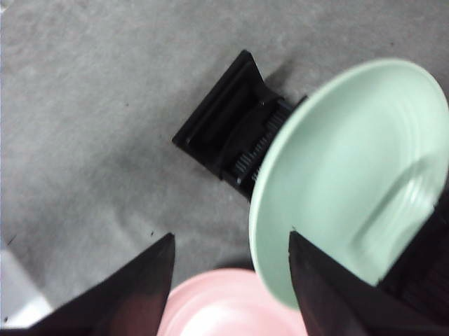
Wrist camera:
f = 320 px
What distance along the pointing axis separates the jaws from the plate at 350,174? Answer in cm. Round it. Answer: The forward offset of the plate at 350,174 from the gripper's fingertips along the gripper's pointing direction is 13 cm.
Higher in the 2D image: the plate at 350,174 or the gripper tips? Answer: In the 2D image, the plate at 350,174 appears higher than the gripper tips.
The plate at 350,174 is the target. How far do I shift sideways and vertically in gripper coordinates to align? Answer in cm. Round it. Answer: The alignment correction needed for the plate at 350,174 in gripper coordinates is 10 cm to the right and 3 cm down.
